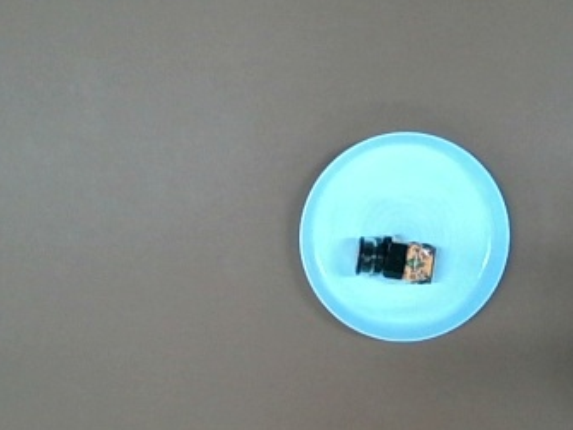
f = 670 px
Q: What is the depth value of the spot at x=546, y=127?
A: 591 millimetres.
Q: What is the depth value of the spot at x=267, y=326?
A: 615 millimetres.
Q: What is the depth value of the spot at x=122, y=119?
A: 623 millimetres.
Q: What is the depth value of the spot at x=195, y=230?
A: 619 millimetres.
Q: What is the depth value of the spot at x=366, y=314?
A: 600 millimetres.
Q: What is the depth value of the spot at x=57, y=76?
A: 627 millimetres.
